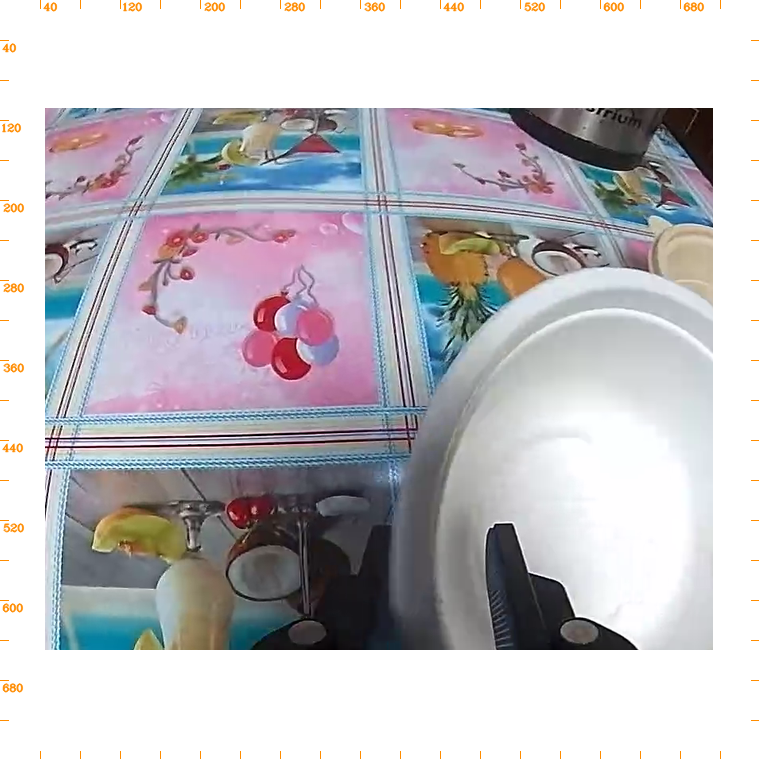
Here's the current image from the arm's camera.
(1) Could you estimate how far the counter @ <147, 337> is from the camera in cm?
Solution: around 20 cm
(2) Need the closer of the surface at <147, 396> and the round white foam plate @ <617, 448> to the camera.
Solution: the round white foam plate @ <617, 448>
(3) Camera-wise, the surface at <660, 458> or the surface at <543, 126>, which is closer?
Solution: the surface at <660, 458>
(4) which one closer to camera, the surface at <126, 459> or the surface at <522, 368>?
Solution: the surface at <522, 368>
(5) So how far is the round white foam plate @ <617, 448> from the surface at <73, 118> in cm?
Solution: around 47 cm
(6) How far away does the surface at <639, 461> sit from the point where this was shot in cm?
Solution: around 15 cm
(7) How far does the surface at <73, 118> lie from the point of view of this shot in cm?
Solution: around 33 cm
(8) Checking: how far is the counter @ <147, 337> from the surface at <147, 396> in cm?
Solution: around 3 cm
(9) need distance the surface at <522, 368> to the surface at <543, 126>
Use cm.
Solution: around 30 cm
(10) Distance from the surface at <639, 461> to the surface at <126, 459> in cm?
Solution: around 19 cm
